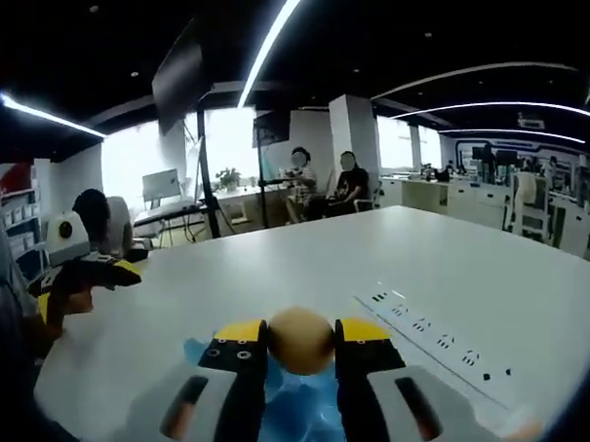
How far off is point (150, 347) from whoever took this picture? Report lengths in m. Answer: Estimated at 0.183 meters.
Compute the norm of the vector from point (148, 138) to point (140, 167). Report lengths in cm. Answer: I get 67.2 centimeters.
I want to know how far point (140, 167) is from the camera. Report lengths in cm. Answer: Around 347.9 centimeters.
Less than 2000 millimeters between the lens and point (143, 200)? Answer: no
